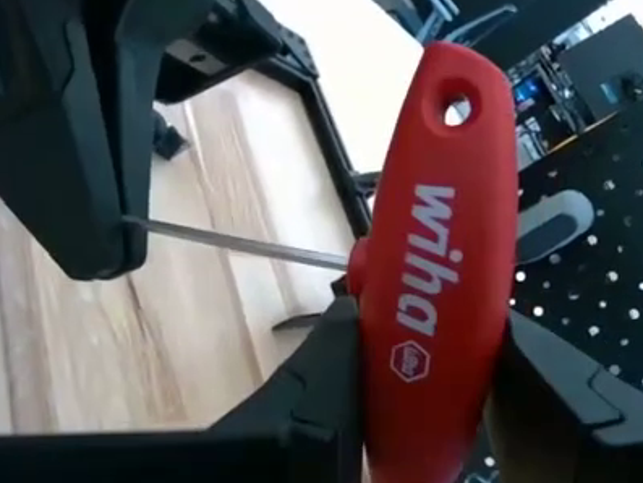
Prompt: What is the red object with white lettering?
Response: It is the handle of a Wiha hex key tool.

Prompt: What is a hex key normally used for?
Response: Turning hex socket screws

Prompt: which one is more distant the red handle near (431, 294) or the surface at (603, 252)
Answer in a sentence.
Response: Depth comparison of the red handle near (431, 294) and the surface at (603, 252): the farther is the surface at (603, 252).

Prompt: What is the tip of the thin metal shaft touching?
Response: A black mechanical part on the left

